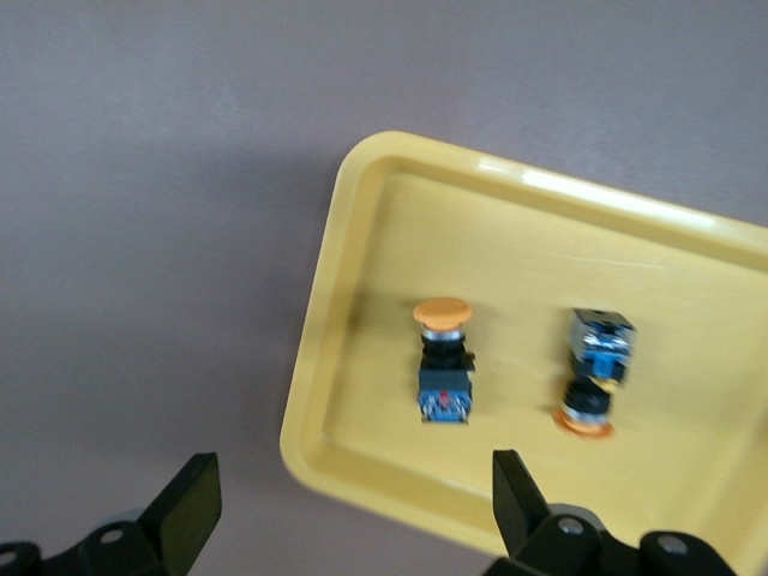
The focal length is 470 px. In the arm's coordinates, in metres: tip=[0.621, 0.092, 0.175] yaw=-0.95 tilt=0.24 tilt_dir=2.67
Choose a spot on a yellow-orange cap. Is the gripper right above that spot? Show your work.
Yellow-orange cap: at (444, 315)
Where the gripper would land: (420, 319)
Gap right in the picture ≈ 0.019 m
Gap up in the picture ≈ 0.013 m
Picture right, in the arm's axes = (cos(yaw), sin(yaw)) = (cos(-0.95), sin(-0.95)) = (0.582, -0.813)
Picture up, in the arm's axes = (-sin(yaw), cos(yaw)) = (0.813, 0.582)
Move = gap right × picture right + gap up × picture up = 0.019 × (0.582, -0.813) + 0.013 × (0.813, 0.582) = (0.022, -0.008) m
New position = tip + move = (0.621, 0.092) + (0.022, -0.008) = (0.643, 0.084) m
Length of the move = √(0.022² + (-0.008)²) = 0.023 m
Lined up (within 0.02 m)? 0.023 ≥ 0.02, so no
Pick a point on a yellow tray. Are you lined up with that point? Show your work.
Yellow tray: at (433, 219)
Where the gripper would land: (420, 319)
Gap right in the picture ≈ 0.008 m
Gap up in the picture ≈ 0.072 m
Picture right, in the arm's axes = (cos(yaw), sin(yaw)) = (cos(-0.95), sin(-0.95)) = (0.582, -0.813)
Picture up, in the arm's axes = (-sin(yaw), cos(yaw)) = (0.813, 0.582)
Move = gap right × picture right + gap up × picture up = 0.008 × (0.582, -0.813) + 0.072 × (0.813, 0.582) = (0.063, 0.035) m
New position = tip + move = (0.621, 0.092) + (0.063, 0.035) = (0.684, 0.127) m
Length of the move = √(0.063² + 0.035²) = 0.072 m
Lined up (within 0.02 m)? 0.072 ≥ 0.02, so no
